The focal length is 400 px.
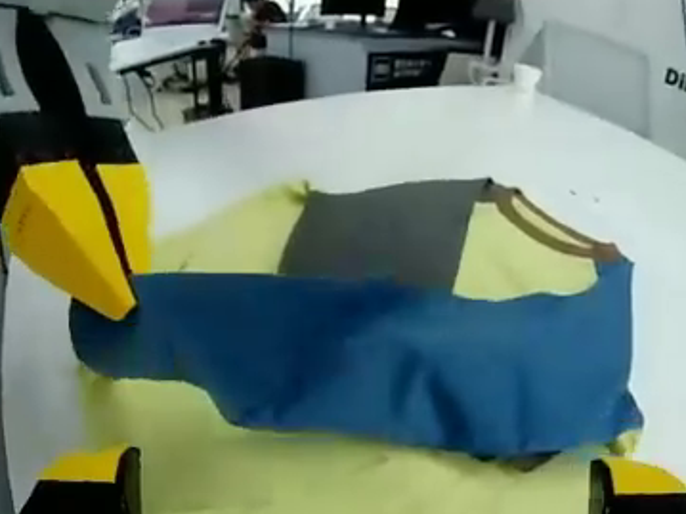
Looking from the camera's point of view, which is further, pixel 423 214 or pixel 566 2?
pixel 566 2

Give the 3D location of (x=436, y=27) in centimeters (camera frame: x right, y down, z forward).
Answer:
(61.0, -154.3, 234.9)

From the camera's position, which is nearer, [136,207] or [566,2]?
[136,207]

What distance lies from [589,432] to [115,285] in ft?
0.67

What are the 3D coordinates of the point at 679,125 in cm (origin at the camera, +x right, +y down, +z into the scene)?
(197.7, -81.5, 168.8)

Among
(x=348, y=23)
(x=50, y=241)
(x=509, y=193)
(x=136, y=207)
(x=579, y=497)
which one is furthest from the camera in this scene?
(x=348, y=23)

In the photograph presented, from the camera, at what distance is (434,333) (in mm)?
187

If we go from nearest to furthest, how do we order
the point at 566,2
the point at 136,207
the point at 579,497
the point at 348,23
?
1. the point at 136,207
2. the point at 579,497
3. the point at 566,2
4. the point at 348,23

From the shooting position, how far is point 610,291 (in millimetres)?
266

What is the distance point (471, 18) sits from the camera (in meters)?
2.30

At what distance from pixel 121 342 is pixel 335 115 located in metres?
0.57

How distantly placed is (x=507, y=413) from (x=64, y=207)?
189mm

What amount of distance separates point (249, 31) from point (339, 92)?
2.73 metres

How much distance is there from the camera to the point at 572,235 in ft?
1.14

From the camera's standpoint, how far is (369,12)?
8.789 ft

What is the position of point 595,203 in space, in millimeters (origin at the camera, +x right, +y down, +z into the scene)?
(304, -68, 420)

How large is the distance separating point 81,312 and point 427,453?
163 millimetres

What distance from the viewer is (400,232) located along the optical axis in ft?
1.09

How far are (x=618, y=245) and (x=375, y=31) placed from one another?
2.24 meters

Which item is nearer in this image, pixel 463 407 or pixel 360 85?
pixel 463 407

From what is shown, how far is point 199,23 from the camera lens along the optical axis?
63.0 cm

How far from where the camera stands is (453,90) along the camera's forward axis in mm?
846

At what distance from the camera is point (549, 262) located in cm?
31.0
